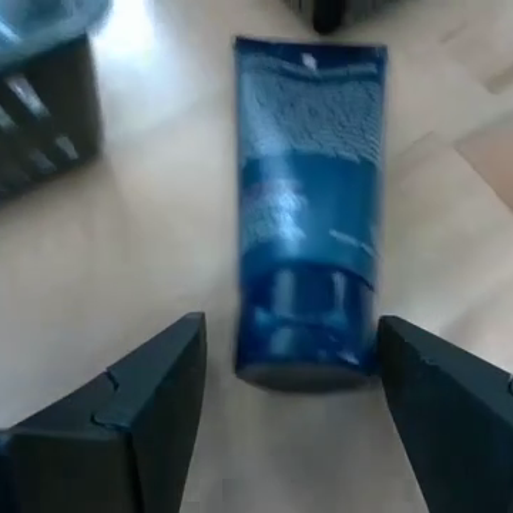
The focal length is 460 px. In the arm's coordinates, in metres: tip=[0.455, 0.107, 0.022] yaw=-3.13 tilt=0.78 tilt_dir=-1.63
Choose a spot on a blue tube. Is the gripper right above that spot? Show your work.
Blue tube: at (305, 213)
Where the gripper would land: (291, 341)
Error right in the picture ≈ 0.000 m
Error up in the picture ≈ 0.021 m
Picture right, in the arm's axes = (cos(yaw), sin(yaw)) = (cos(-3.13), sin(-3.13)) = (-1.000, -0.012)
Picture up, in the arm's axes = (-sin(yaw), cos(yaw)) = (0.012, -1.000)
Move = error right × picture right + error up × picture up = 0.000 × (-1.000, -0.012) + 0.021 × (0.012, -1.000) = (0.000, -0.021) m
New position = tip + move = (0.455, 0.107) + (0.000, -0.021) = (0.455, 0.086) m
Distance to move = √(0.000² + (-0.021)²) = 0.021 m
Lined up (within 0.02 m)? 0.021 ≥ 0.02, so no
